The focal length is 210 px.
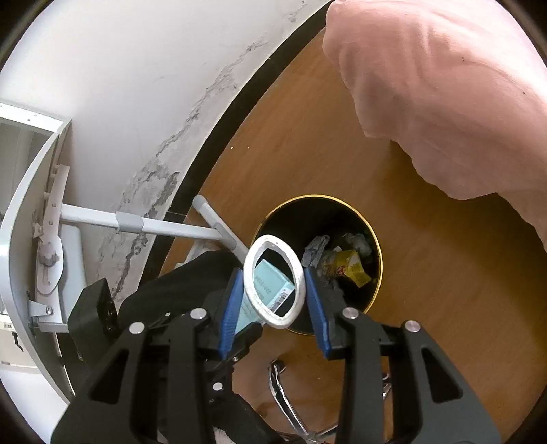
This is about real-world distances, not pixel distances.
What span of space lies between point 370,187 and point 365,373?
0.581 meters

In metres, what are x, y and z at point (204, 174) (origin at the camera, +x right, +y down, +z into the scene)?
(-0.307, -0.221, 0.871)

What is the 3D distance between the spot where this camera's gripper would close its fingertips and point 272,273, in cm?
6.2

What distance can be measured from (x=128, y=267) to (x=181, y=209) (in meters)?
0.418

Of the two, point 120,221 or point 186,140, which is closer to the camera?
point 120,221

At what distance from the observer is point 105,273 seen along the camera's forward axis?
75.6cm

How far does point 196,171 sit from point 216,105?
29.1 cm

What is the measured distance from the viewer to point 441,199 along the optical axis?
17.19 inches

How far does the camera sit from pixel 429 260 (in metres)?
0.437

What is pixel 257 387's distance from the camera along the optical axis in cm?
62.1

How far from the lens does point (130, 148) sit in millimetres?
568

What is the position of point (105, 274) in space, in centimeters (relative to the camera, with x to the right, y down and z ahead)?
(-82.7, 24.4, 75.7)

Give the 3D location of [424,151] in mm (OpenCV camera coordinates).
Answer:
(232, -113, 250)

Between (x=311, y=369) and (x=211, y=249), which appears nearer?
(x=311, y=369)

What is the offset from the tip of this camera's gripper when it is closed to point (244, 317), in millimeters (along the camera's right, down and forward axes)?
(-29, 49, 51)

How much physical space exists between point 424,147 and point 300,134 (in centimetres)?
50.3

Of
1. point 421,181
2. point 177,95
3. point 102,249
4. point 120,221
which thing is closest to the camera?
point 120,221

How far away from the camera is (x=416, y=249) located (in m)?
0.461

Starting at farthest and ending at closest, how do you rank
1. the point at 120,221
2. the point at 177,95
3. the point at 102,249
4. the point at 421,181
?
the point at 102,249
the point at 177,95
the point at 421,181
the point at 120,221

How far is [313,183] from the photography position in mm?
634

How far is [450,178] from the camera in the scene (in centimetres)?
22.9

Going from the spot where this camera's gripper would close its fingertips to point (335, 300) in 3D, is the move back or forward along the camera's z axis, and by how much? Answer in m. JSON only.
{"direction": "back", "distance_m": 0.048}

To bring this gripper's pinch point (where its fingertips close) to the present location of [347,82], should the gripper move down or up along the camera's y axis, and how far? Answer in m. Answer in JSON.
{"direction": "up", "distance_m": 0.298}

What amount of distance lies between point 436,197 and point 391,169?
15.6cm

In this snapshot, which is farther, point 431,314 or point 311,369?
point 311,369

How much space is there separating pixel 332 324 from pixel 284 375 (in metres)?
0.698

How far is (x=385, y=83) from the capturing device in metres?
0.205
